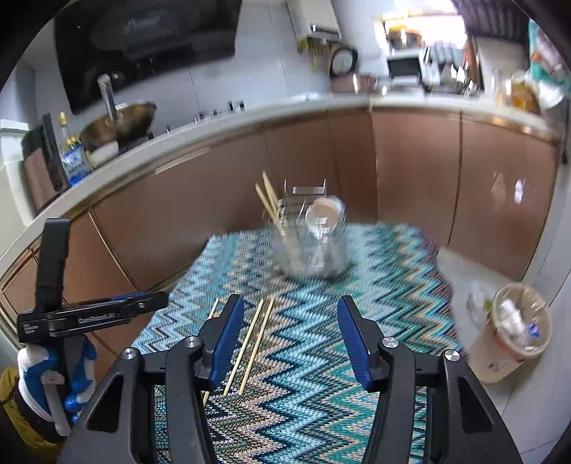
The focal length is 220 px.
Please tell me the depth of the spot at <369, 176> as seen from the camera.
Around 40.7 inches.

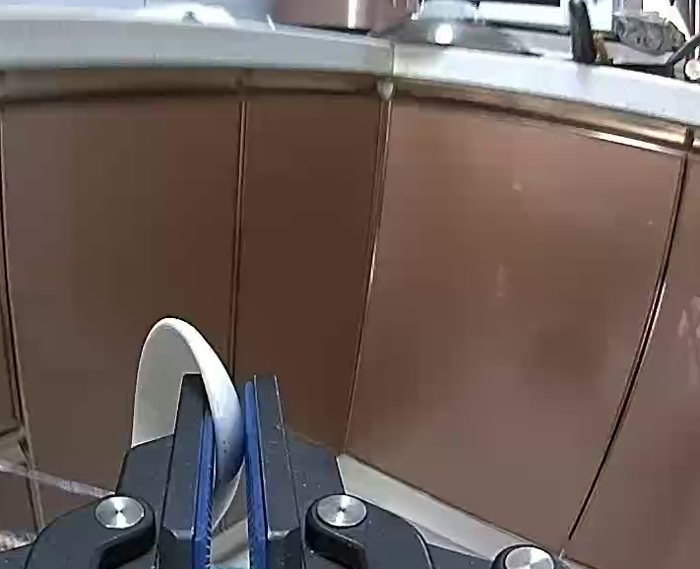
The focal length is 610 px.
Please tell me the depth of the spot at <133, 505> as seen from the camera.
Around 3.0 inches.

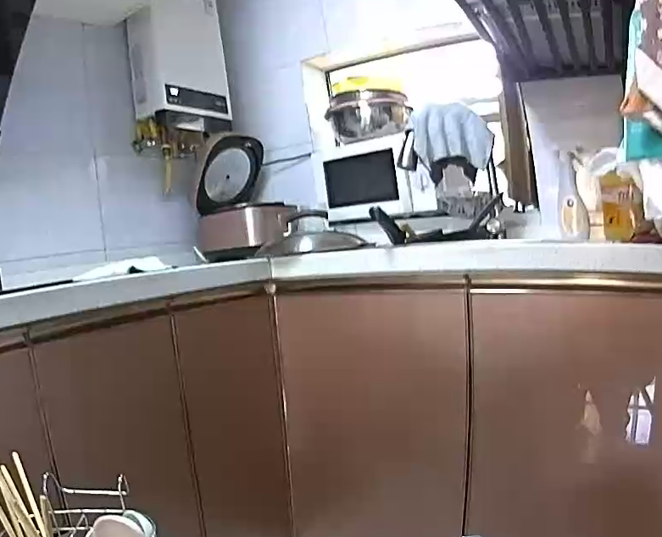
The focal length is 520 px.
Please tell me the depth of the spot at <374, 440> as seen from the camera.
Around 42.4 inches.

